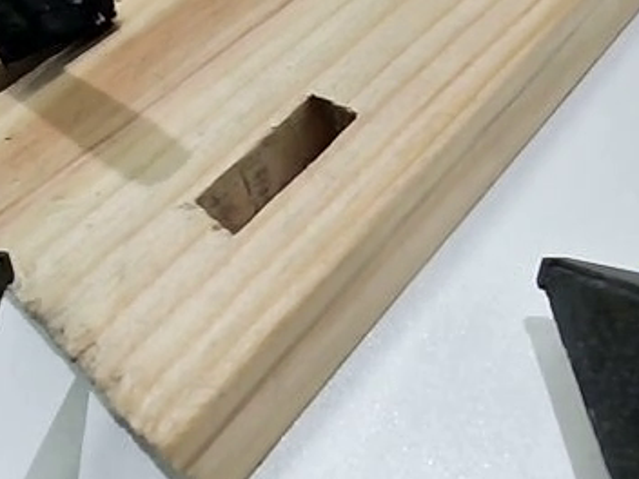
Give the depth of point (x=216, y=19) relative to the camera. Maybe 15.0 cm.
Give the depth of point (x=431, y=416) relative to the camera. Maybe 10.1 cm.
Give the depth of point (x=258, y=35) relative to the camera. Maybe 14.0 cm.
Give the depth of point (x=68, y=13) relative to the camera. Maybe 15.1 cm.
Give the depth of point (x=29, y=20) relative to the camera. Maybe 14.9 cm.
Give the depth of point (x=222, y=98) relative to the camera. Maybe 12.7 cm.
